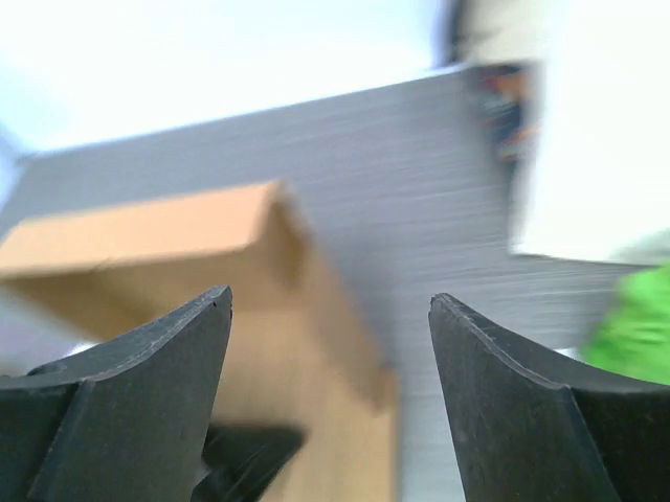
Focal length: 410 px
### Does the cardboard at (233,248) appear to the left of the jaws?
Yes

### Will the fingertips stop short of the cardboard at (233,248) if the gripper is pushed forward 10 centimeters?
No

